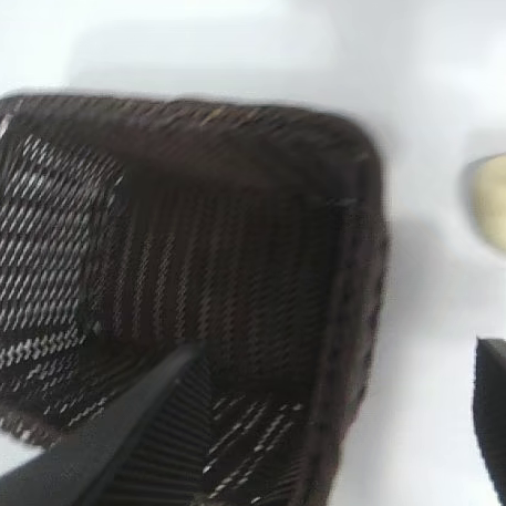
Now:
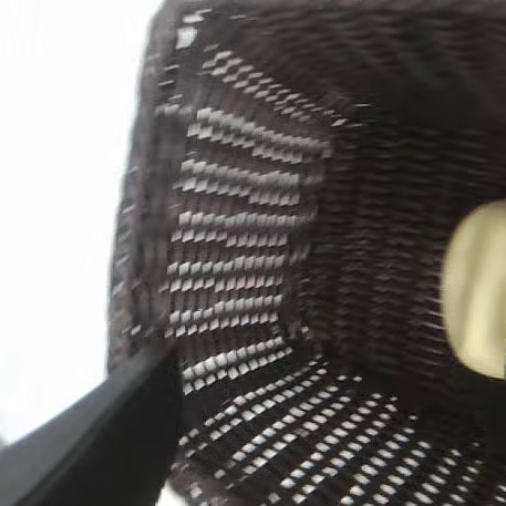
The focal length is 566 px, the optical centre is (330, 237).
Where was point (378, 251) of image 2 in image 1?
[143, 267]
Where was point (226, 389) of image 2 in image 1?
[28, 365]
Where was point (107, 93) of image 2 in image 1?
out of view
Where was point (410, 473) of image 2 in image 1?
hidden
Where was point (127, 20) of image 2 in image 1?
out of view
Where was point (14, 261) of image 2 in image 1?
out of view
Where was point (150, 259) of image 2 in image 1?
out of view
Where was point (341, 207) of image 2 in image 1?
[121, 240]
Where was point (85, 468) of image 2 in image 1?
on the gripper
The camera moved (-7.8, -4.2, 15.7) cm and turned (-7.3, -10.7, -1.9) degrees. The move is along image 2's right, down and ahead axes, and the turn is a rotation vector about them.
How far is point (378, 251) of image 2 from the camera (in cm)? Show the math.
In image 1: (143, 267)
Lens distortion: small
Without the rotation = (143, 267) rotated by (7.3, 10.7, 1.9) degrees = (255, 191)
Shift in x = 255 - 378 = -123 px
Pixels from centre = 255 - 330 = -75 px
Depth = (focal length · move right - pixels from centre · move ahead) / shift = (566 · (-7.8) - (-75) · 15.7) / (-123) = (-4414.8 - (-1177.5)) / (-123) = -3237.3 / (-123) = 26.3 cm
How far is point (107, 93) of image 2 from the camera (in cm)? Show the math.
In image 1: out of view, so can't triangulate
Estimated depth ≈ 42.6 cm
